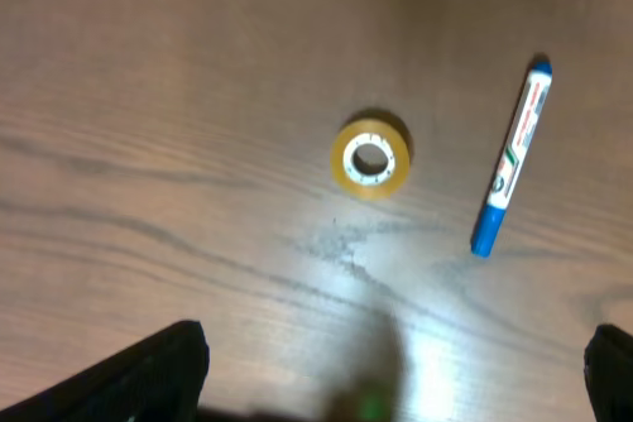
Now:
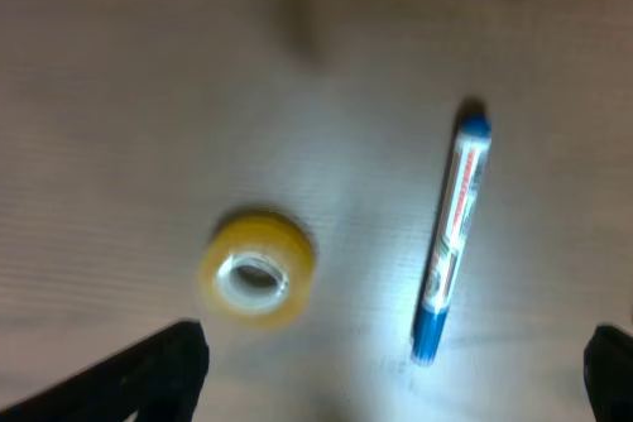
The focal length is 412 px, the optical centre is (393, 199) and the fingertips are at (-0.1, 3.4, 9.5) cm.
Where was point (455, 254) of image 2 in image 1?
[516, 163]
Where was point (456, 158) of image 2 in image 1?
[527, 87]
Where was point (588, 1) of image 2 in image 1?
[621, 0]
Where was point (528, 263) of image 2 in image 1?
[567, 187]
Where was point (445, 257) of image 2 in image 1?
[509, 163]
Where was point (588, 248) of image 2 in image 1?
[613, 182]
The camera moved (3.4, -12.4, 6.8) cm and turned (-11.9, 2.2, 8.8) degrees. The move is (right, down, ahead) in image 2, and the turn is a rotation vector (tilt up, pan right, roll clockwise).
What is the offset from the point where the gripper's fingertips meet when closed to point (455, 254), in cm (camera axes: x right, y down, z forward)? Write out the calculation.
Match in image 1: (516, 163)
Lens distortion: small
Without the rotation = (516, 163) rotated by (11.9, -2.2, -8.8) degrees = (490, 57)
Disparity in y = 57 − 254 = -197 px
Pixels from centre = 57 − 199 = -142 px
Depth = (focal length × move down − pixels from centre × move ahead) ÷ disparity = (412 × (-12.4) − (-142) × 6.8) ÷ (-197) = (-5108.8 − (-965.6)) ÷ (-197) = -4143.2 ÷ (-197) = 21.0 cm
Right of the camera = (x − centre x) × depth ÷ focal length = (455 − 393) × 21.0 ÷ 412 = 3.2 cm
Down from the camera = (y − centre y) × depth ÷ focal length = (254 − 199) × 21.0 ÷ 412 = 2.8 cm
Offset = (right, down, depth) − fingertips = (3.2, 2.8, 21.0) − (-0.1, 3.4, 9.5) = (3.3, -0.6, 11.5) cm
If I closed now, would that point be between the fingertips? no
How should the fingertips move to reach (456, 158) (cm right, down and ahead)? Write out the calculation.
Match in image 1: (527, 87)
Lens distortion: small
Without the rotation = (527, 87) rotated by (11.9, -2.2, -8.8) degrees = (494, -30)
Disparity in y = -30 − 158 = -188 px
Pixels from centre = -30 − 199 = -229 px
Depth = (focal length × move down − pixels from centre × move ahead) ÷ disparity = (412 × (-12.4) − (-229) × 6.8) ÷ (-188) = (-5108.8 − (-1557.2)) ÷ (-188) = -3551.6 ÷ (-188) = 18.9 cm
Right of the camera = (x − centre x) × depth ÷ focal length = (456 − 393) × 18.9 ÷ 412 = 2.9 cm
Down from the camera = (y − centre y) × depth ÷ focal length = (158 − 199) × 18.9 ÷ 412 = -1.9 cm
Offset = (right, down, depth) − fingertips = (2.9, -1.9, 18.9) − (-0.1, 3.4, 9.5) = (3.0, -5.3, 9.4) cm
If I closed now, would that point be between the fingertips? no
